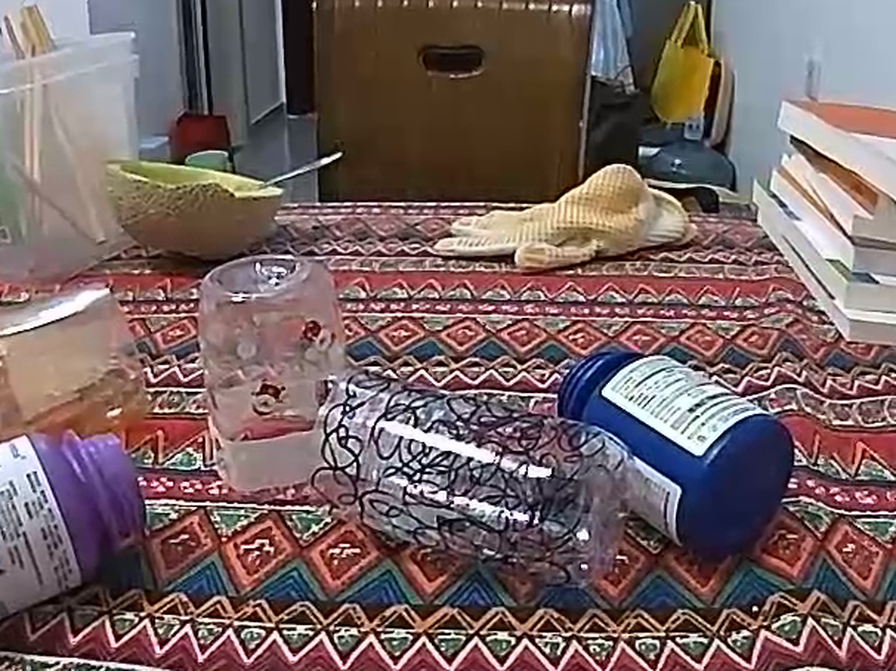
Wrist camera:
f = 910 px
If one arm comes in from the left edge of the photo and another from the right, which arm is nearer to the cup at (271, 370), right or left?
left
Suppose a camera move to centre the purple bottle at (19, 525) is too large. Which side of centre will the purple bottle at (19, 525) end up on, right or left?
right
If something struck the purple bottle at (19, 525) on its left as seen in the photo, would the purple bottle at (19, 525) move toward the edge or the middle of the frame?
the middle
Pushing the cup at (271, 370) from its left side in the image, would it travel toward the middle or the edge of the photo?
the middle
